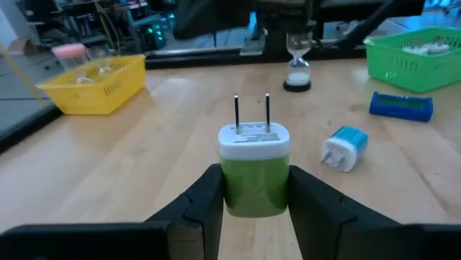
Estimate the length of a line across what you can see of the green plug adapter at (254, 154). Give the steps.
Actual span ≈ 2.7 cm
Endpoints: (220, 156), (288, 154)
Apparent span = √((288 - 220)² + (156 - 154)²) = 68 px
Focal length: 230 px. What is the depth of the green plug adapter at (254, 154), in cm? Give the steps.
Depth = focal length · actual span / apparent span = 230 · 2.7 / 68 = 9.1 cm
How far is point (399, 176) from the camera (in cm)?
20.4
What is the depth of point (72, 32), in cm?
370.1
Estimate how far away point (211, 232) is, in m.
0.072
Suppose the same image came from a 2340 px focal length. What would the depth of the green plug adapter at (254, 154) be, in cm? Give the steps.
Depth = focal length · actual span / apparent span = 2340 · 2.7 / 68 = 92.9 cm
